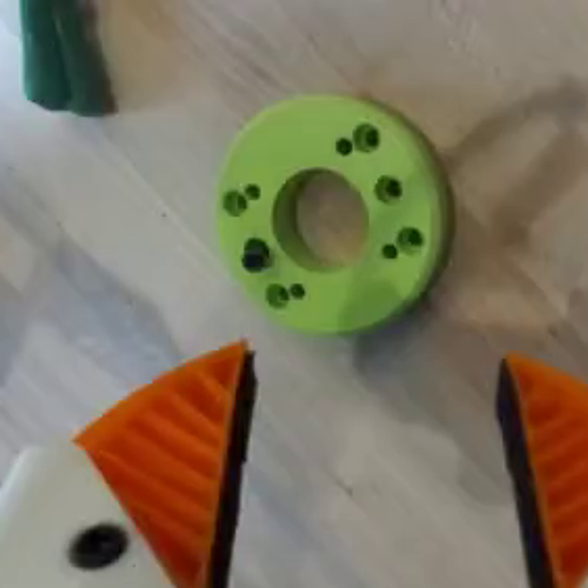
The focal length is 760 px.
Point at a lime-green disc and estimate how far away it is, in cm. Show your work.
Location: (317, 134)
Edges: (333, 96), (333, 332)
Size in pixels = 332 - 96 = 236 px
Actual size ~ 8.4 cm
Distance = focal length * actual size / size in pixels = 760 * 8.4 / 236 = 27.1 cm
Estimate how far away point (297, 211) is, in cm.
29.8
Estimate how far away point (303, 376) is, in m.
0.320
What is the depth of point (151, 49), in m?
0.299
